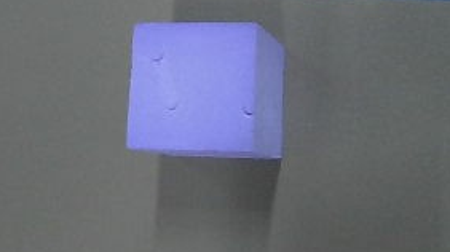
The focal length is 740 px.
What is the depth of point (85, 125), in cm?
41.4
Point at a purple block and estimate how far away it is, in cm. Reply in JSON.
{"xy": [205, 82], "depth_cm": 34.0}
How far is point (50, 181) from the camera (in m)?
0.413
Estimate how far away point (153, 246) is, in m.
0.398
